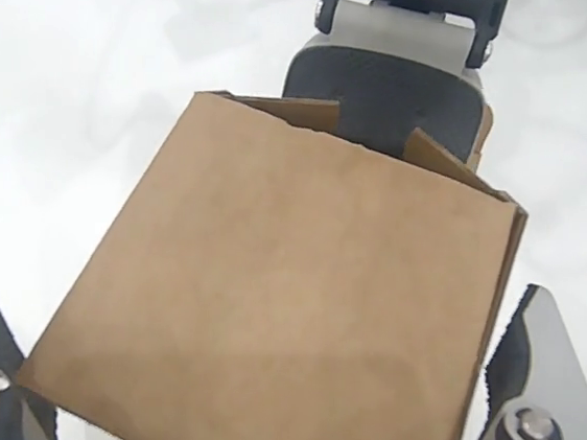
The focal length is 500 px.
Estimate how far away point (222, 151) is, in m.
0.107
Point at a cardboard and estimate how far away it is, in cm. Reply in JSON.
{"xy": [279, 319], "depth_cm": 9.7}
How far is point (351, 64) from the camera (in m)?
0.137
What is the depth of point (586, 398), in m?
0.093
